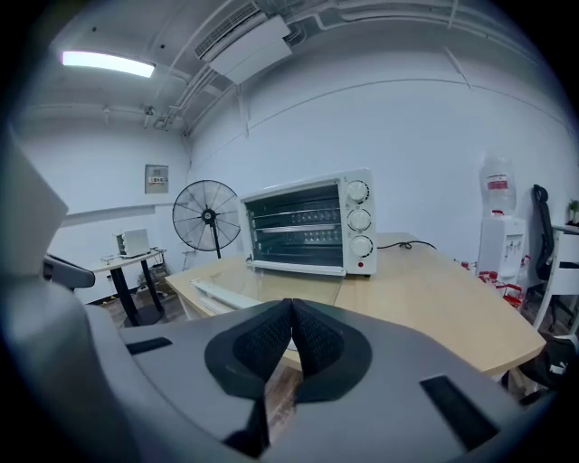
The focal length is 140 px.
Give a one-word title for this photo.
Workshop
How far is the spot at column 287, row 107 from me, looking through this camera in inches? A rough figure will do. Format: JSON
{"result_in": 48}
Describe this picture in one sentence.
A white toaster oven sits on a light wooden table in a white-walled room, with a large black fan behind it and a gripper's dark fingers in the foreground.
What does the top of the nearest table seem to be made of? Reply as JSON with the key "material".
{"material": "wood"}
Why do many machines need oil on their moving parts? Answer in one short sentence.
Oil reduces friction and wear between the parts.
Please estimate how far the spot at column 287, row 107 lies from the spot at column 181, row 132. [inches] A rough figure will do. Format: JSON
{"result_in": 102}
What is the depth value of the oven at column 308, row 226 in inches? A rough figure will do. Format: JSON
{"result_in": 15}
What is the depth value of the spot at column 404, row 285 in inches? A rough figure will do. Format: JSON
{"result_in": 10}
